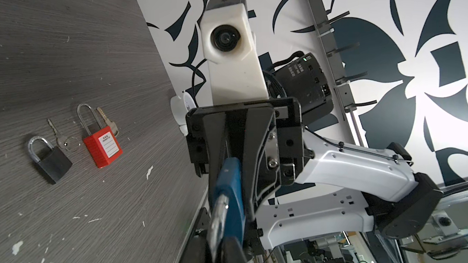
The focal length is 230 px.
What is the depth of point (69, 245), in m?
0.258
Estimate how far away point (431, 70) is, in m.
0.613
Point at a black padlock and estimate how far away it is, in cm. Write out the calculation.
Location: (55, 165)
Edges: (32, 138), (63, 175)
Apparent span = sqrt((63 - 32)^2 + (175 - 138)^2) = 48 px
Real span: about 5.1 cm
Depth = focal length * real span / apparent span = 230 * 5.1 / 48 = 24.4 cm
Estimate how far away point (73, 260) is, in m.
0.257
